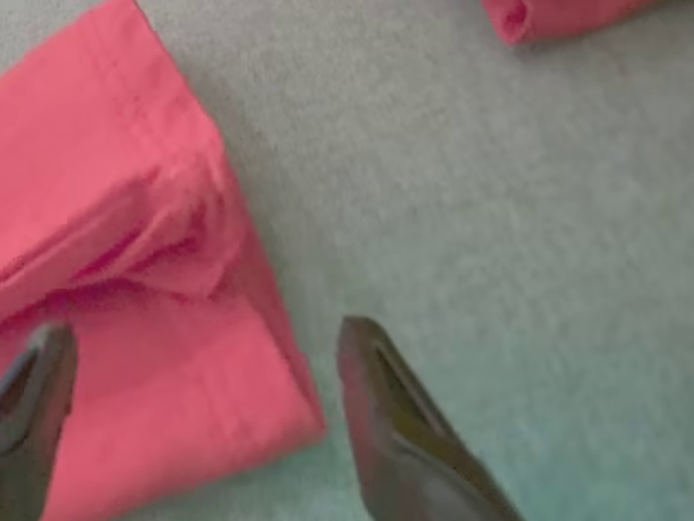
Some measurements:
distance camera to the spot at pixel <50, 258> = 5.0 in
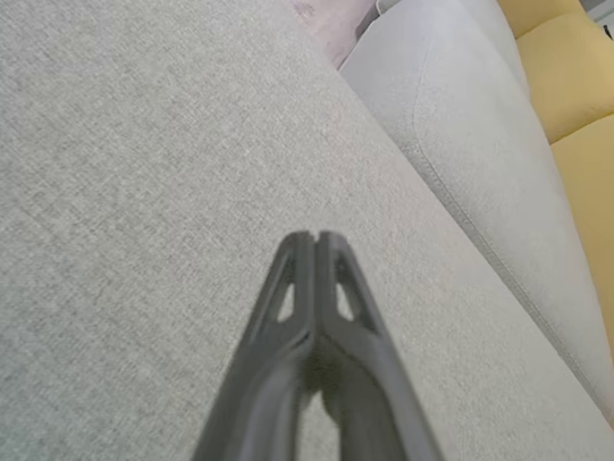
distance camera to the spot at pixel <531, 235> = 28.9 in
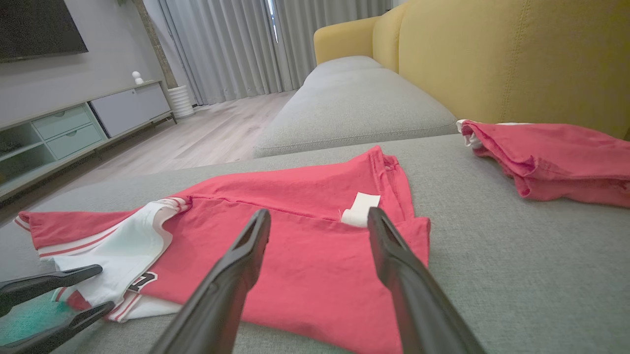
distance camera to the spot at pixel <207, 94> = 146.0 in
